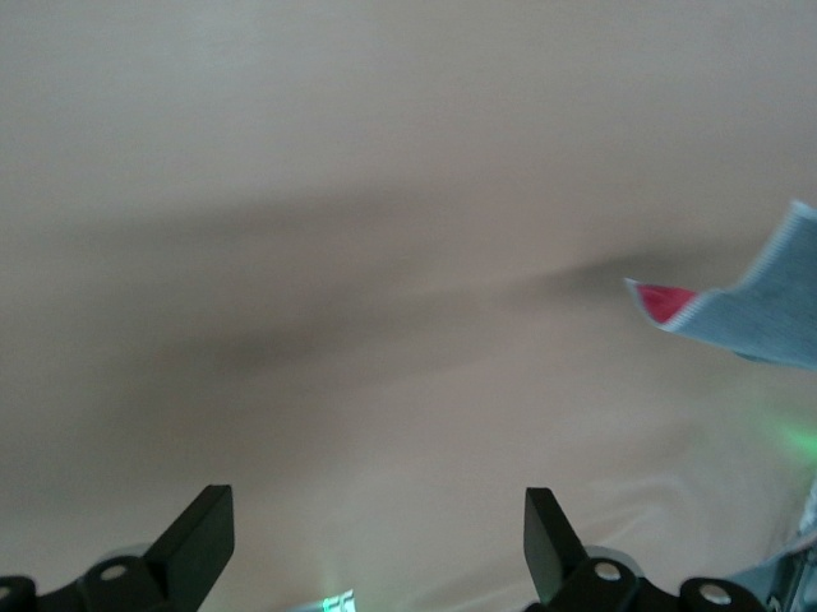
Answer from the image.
The distance from the camera to the towel near column 761, row 318 is 32.1 centimetres.
The lateral shift required before the jaws line up with the towel near column 761, row 318 is 23.9 centimetres to the right.
